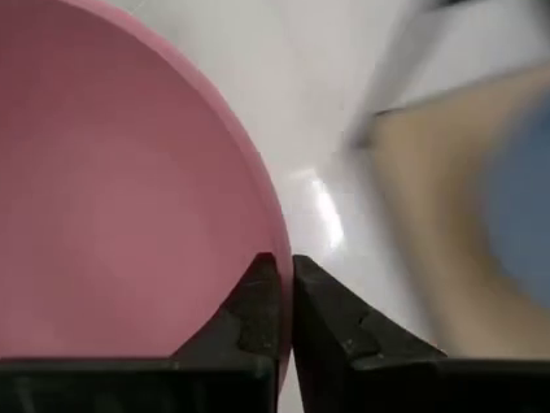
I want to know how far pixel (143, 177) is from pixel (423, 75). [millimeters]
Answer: Estimated: 316 millimeters.
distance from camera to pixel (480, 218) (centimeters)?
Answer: Estimated at 30.0 centimeters.
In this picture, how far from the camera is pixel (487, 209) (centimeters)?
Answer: Around 29.7 centimeters.
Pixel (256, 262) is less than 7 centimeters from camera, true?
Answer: no
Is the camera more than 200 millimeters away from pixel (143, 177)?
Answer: no
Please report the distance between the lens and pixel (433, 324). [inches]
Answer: 13.1 inches from the camera.
